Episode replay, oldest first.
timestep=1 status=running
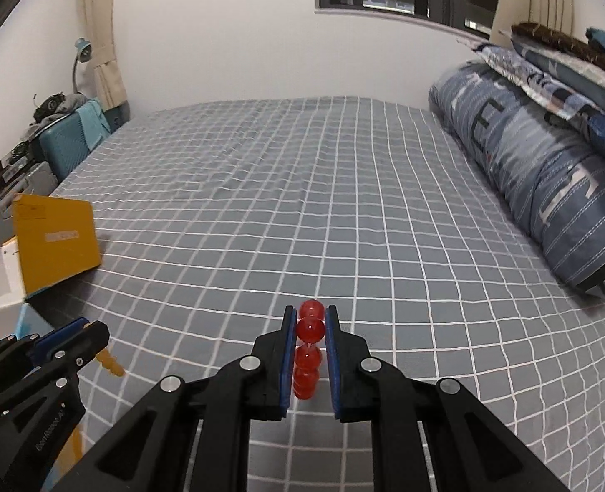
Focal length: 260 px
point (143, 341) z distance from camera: 25.9 cm
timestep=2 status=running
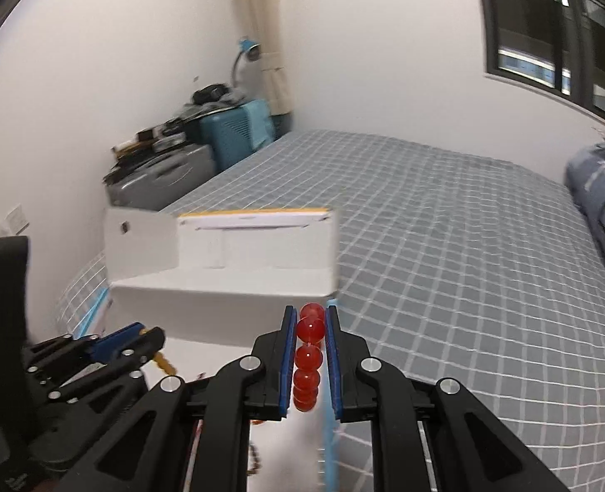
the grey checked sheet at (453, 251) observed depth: 51.1 cm
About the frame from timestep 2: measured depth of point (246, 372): 6.8 cm
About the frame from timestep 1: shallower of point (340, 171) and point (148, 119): point (340, 171)
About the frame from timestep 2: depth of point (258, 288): 29.7 cm
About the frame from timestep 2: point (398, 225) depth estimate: 61.2 cm
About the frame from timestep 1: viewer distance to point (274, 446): 18.1 cm
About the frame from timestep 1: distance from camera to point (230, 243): 39.9 cm
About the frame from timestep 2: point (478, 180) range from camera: 75.7 cm
